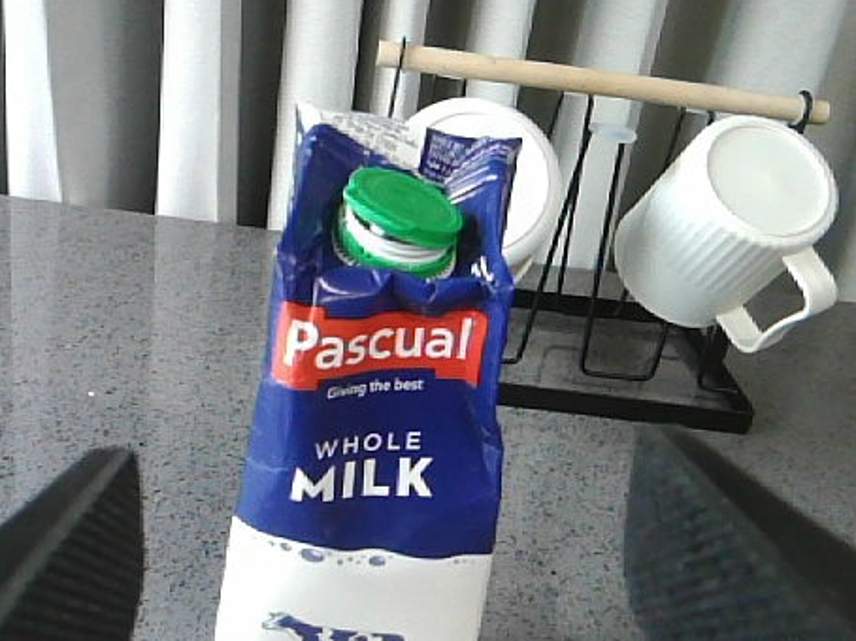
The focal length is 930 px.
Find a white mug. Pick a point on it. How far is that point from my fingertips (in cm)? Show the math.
Where the fingertips would meet: pixel (402, 532), depth ≈ 11.6 cm
White mug: pixel (738, 210), depth ≈ 44.0 cm
Forward = object depth - fingertip depth = 44.0 - 11.6 = 32.4 cm
Right of the fingertips ≈ 15.7 cm
Down from the fingertips ≈ -6.0 cm
Straight-line distance = sqrt(forward^2 + right^2 + down^2) = sqrt(32.4^2 + 15.7^2 + (-6.0)^2) = 36.5 cm
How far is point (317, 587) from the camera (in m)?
0.24
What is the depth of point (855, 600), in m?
0.07
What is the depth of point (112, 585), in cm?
10.2
